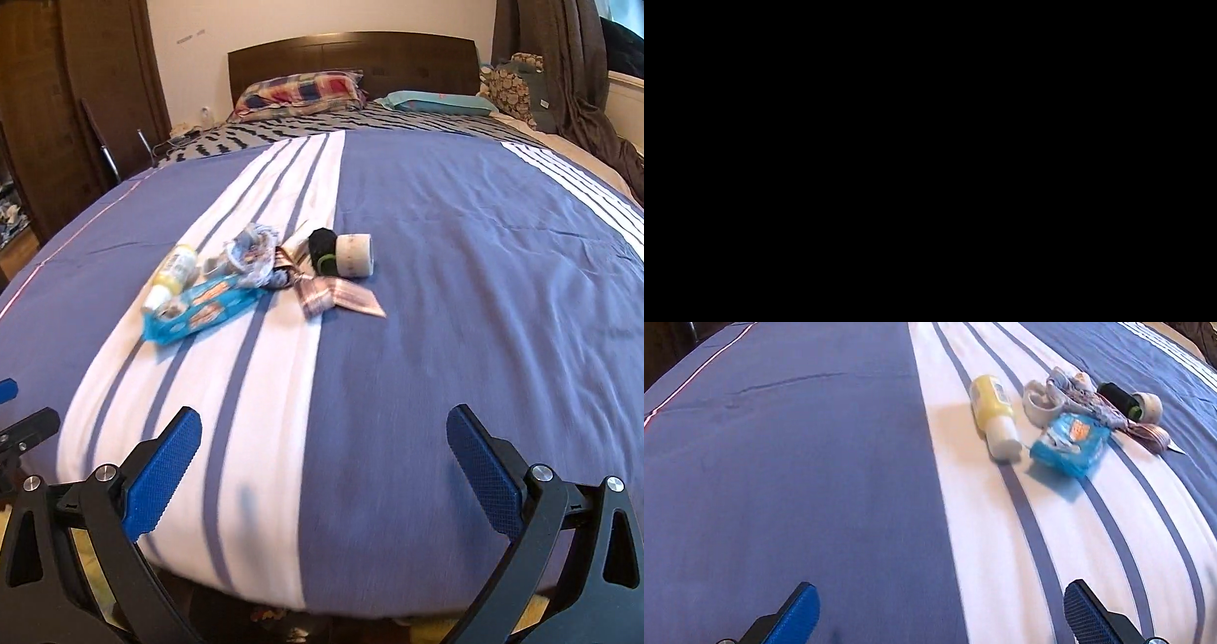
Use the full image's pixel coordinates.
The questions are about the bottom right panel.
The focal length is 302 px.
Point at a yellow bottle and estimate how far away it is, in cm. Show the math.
Pixel: (991, 412)
Edges: (975, 424), (1014, 414)
Span in pixels = sqrt((1014 - 975)^2 + (424 - 414)^2) = 40 px
Physical span: about 3.0 cm
Distance = focal length * physical span / span in pixels = 302 * 3.0 / 40 = 22.6 cm
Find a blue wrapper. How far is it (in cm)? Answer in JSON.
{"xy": [1069, 444], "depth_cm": 19.7}
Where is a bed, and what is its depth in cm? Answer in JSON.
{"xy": [772, 478], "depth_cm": 19.4}
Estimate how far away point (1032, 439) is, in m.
0.230
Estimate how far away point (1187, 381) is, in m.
0.417
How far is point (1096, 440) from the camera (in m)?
0.201
